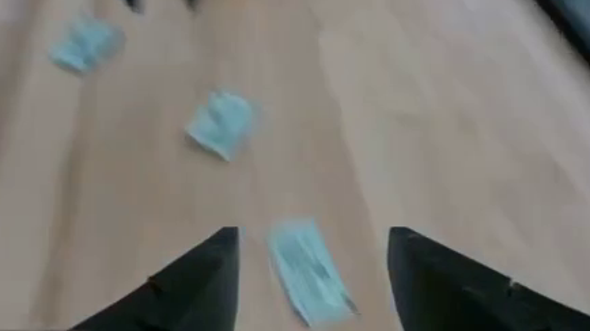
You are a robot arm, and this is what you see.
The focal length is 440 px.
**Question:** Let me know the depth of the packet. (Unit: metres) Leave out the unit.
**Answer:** 0.26

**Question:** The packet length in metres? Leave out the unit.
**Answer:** 0.07

